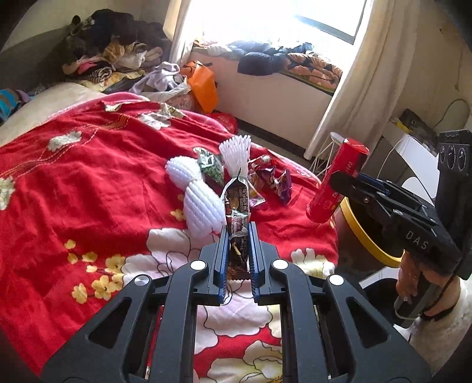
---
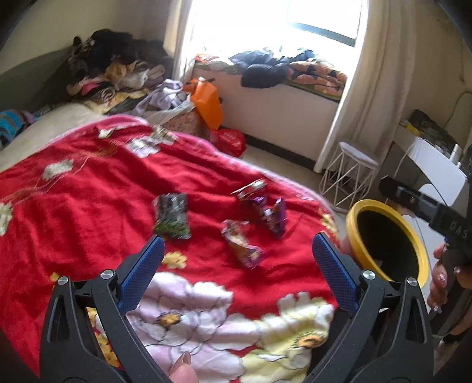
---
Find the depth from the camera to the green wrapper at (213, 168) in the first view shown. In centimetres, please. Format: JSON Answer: {"estimate_cm": 27.7}
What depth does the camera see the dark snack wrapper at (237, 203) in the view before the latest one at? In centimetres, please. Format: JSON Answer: {"estimate_cm": 12.1}
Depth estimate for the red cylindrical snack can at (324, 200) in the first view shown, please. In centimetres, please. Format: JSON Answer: {"estimate_cm": 16.7}
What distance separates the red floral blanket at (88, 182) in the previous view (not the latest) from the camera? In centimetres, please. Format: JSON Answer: {"estimate_cm": 21.1}
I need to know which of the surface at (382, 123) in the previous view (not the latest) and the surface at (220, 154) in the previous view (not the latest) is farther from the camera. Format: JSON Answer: {"estimate": "surface at (382, 123) in the previous view (not the latest)"}
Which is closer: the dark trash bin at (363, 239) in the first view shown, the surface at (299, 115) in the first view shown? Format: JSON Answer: {"estimate": "dark trash bin at (363, 239) in the first view shown"}
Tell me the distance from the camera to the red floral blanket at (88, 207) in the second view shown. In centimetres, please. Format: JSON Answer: {"estimate_cm": 22.8}
